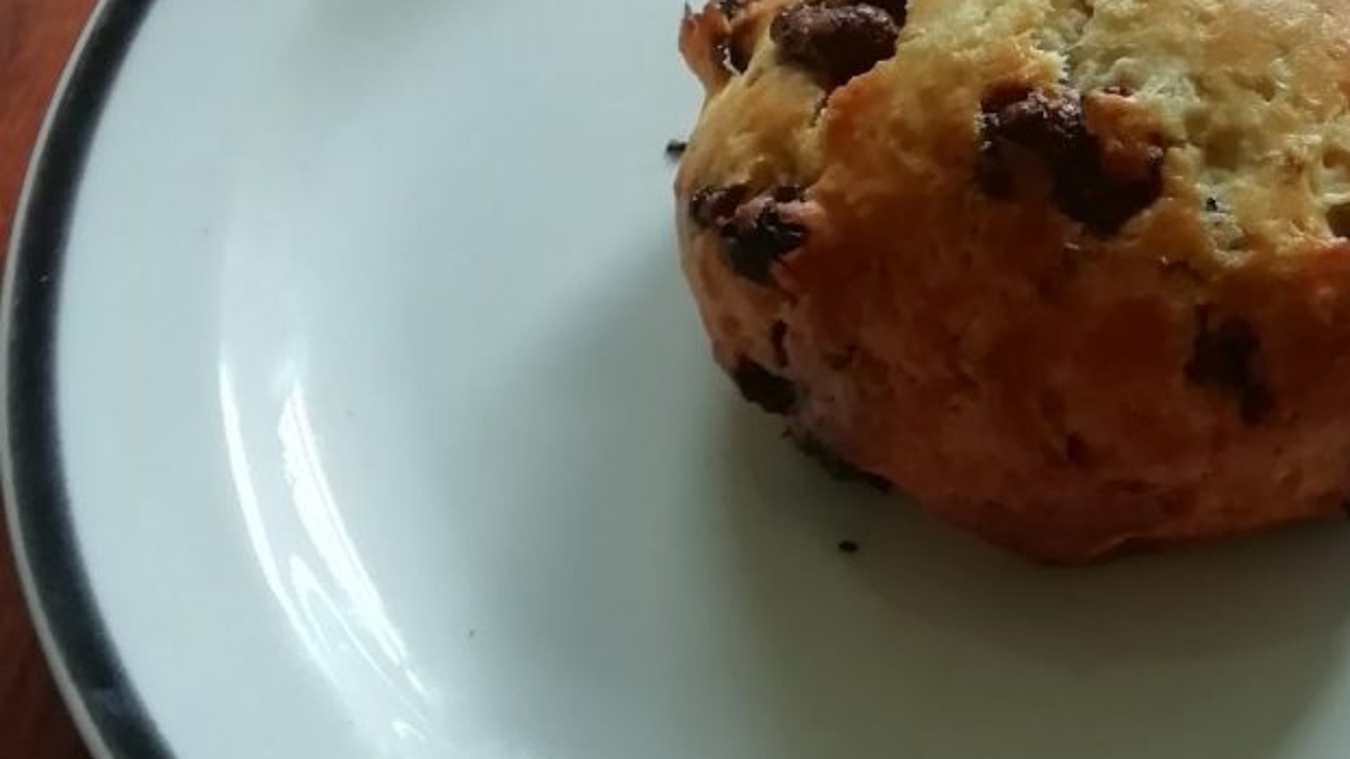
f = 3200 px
The scone at (1131, 183) has a depth from the camera of twenty-nine centimetres.
The distance between the lens and the chocolate chip at (1059, 159) is twenty-nine centimetres.
Looking through the camera, pixel (885, 40) is about thirty centimetres away.
The depth at pixel (327, 620) is thirty-one centimetres.
The range from the camera to pixel (1346, 712) is thirty centimetres.
A string stretched from pixel (1125, 11) to pixel (1346, 712) would measure seven centimetres.
